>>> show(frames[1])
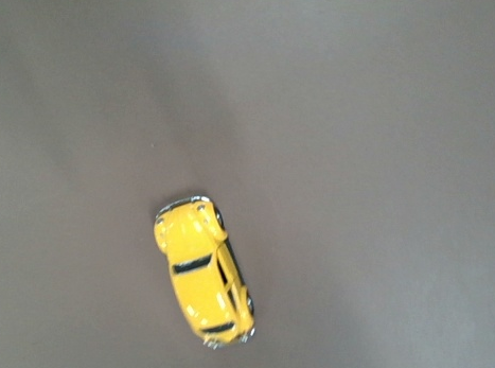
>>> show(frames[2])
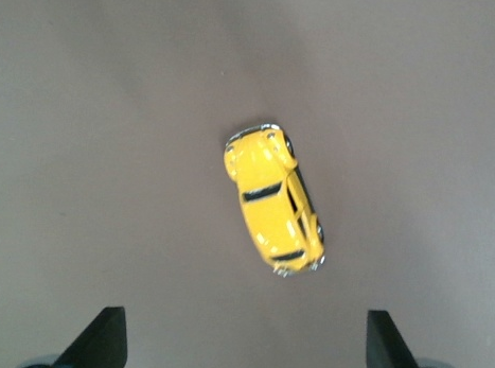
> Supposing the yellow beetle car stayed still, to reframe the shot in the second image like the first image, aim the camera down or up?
Up.
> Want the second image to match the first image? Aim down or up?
Up.
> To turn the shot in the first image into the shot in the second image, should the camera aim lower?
Yes.
